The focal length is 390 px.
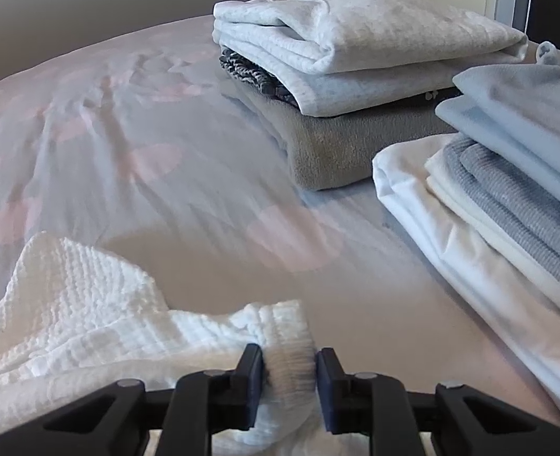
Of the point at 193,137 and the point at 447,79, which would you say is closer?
the point at 447,79

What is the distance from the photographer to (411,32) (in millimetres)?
277

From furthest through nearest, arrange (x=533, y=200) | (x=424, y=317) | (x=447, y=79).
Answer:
(x=447, y=79)
(x=424, y=317)
(x=533, y=200)

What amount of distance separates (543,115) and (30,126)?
62.1 cm

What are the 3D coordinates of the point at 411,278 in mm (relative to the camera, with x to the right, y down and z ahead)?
(84, 31, 244)

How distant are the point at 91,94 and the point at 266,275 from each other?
48.8 centimetres

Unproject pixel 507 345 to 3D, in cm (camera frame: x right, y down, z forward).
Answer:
(12.3, 6.1, 18.1)

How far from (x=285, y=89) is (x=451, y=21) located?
17.2 cm

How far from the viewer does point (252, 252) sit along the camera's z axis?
26.9cm

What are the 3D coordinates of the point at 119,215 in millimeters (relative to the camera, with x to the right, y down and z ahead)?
(-134, -12, 311)

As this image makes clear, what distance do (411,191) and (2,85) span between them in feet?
3.393

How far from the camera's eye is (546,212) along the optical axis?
173mm

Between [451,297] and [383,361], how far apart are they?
0.066 metres

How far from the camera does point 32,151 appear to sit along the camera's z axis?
0.428m

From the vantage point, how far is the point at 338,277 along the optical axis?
0.249 meters

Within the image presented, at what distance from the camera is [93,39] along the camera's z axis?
1.541 meters

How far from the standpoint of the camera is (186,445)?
0.062 meters

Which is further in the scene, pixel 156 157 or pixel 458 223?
pixel 156 157

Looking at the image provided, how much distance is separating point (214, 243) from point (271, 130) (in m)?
0.158

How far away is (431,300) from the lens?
0.228m

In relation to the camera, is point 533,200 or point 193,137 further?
point 193,137

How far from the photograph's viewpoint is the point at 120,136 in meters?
0.423

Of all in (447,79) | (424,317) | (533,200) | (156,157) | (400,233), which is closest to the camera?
(533,200)
